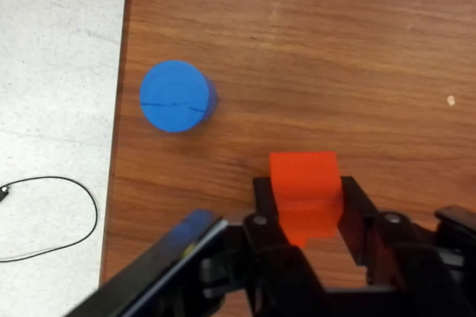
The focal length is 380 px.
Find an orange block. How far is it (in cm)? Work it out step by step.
Position in the image: (304, 172)
Opposite edges: (301, 152), (314, 237)
Size in pixels = √((314 − 301)² + (237 − 152)²) = 86 px
Real size ≈ 3.9 cm
Depth = focal length × real size ÷ size in pixels = 380 × 3.9 ÷ 86 = 17.2 cm
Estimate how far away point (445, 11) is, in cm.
21.8
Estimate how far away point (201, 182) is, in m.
0.235
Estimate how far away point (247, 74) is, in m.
0.225
